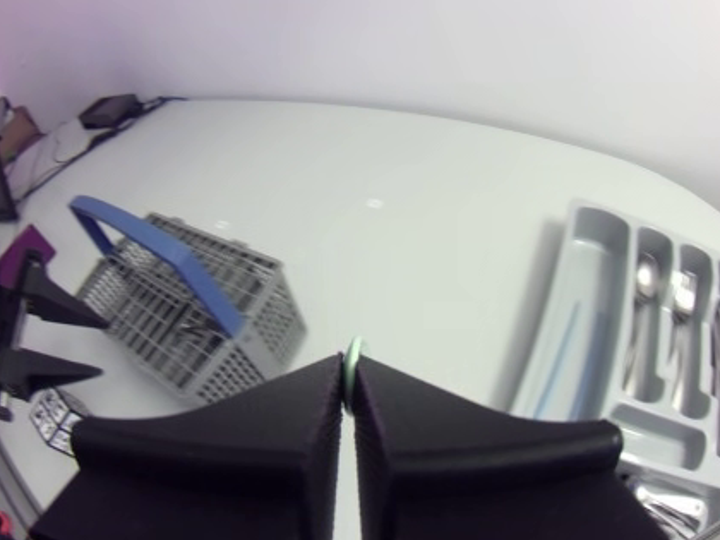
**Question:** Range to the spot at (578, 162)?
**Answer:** around 56.0 centimeters

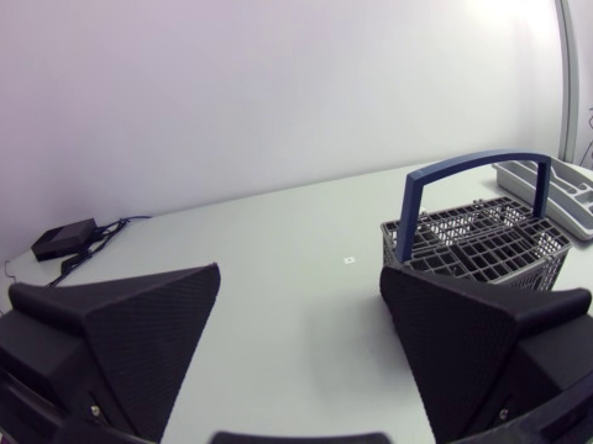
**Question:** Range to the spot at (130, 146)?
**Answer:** around 67.5 centimeters

